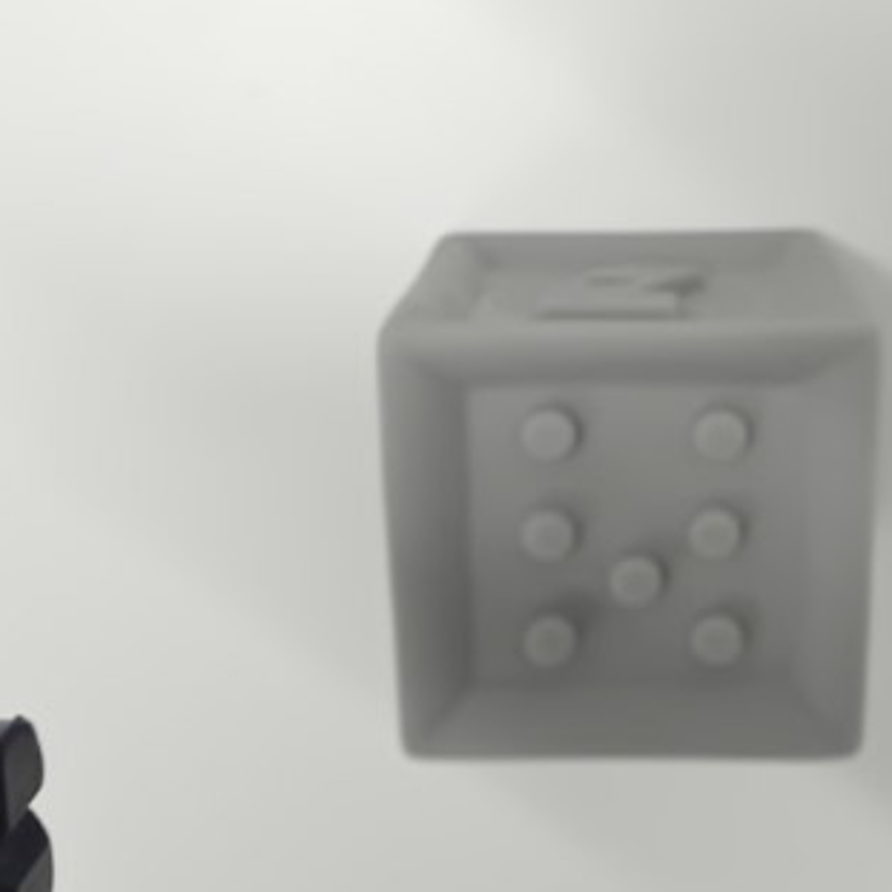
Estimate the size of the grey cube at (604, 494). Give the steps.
Real size ≈ 5.4 cm
Edges: (388, 494), (870, 494)
Apparent size = 870 - 388 = 482 px
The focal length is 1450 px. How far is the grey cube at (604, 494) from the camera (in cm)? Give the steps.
Distance = focal length × real size / apparent size = 1450 × 5.4 / 482 = 16.2 cm
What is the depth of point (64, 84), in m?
0.202
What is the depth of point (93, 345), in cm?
21.2
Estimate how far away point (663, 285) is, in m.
0.184
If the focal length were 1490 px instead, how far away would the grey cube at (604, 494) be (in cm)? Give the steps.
Distance = focal length × real size / apparent size = 1490 × 5.4 / 482 = 16.7 cm
